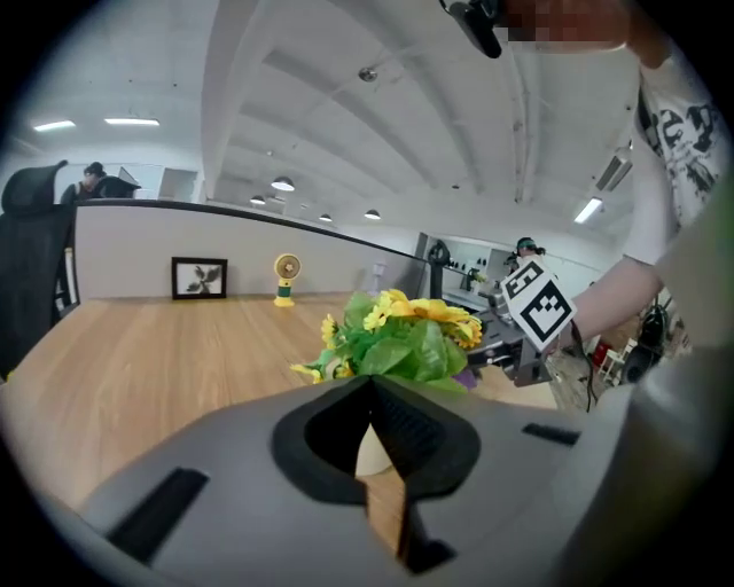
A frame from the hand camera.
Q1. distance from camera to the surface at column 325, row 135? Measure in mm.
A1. 3027

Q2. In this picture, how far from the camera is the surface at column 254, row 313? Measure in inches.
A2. 14.8

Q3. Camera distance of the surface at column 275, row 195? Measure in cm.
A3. 526.7

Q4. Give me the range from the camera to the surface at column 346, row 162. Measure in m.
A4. 3.983

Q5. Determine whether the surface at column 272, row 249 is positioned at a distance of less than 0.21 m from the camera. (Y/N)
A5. N

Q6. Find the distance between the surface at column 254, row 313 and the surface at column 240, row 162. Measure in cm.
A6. 604.2

